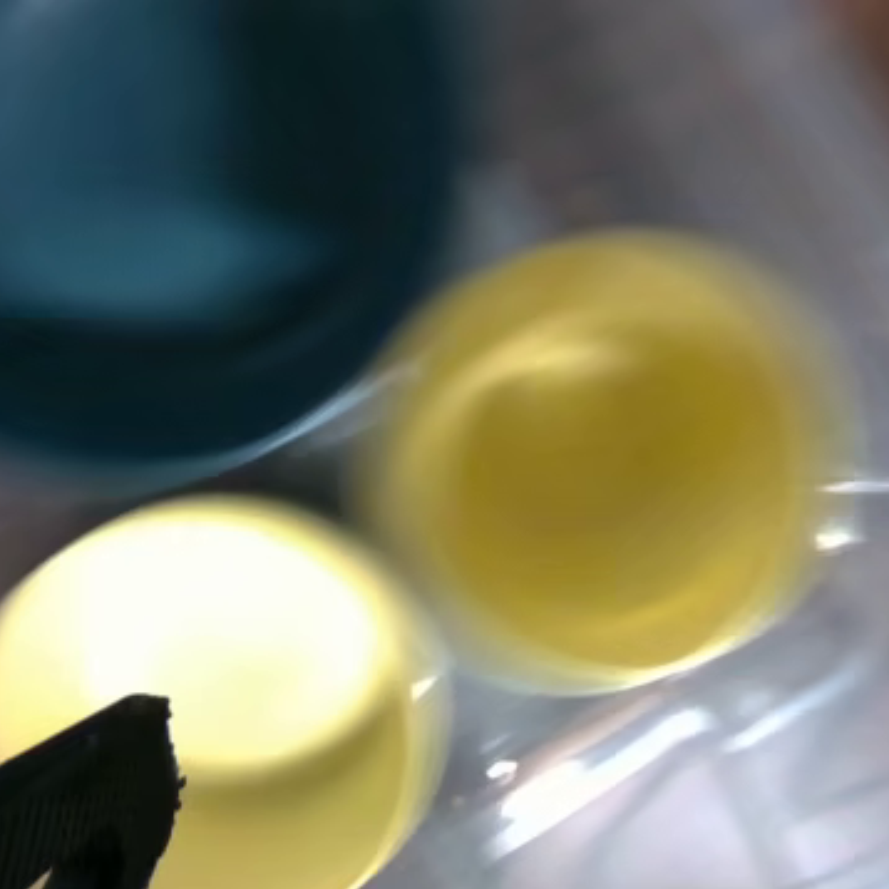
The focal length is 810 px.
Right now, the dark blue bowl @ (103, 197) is 22.4 cm from the gripper tips.
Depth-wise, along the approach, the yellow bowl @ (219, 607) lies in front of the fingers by 13.6 cm.
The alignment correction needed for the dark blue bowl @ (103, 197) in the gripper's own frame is 13.2 cm to the left and 3.4 cm up.
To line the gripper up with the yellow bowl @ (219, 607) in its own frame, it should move 10.2 cm to the left and 8.5 cm down.
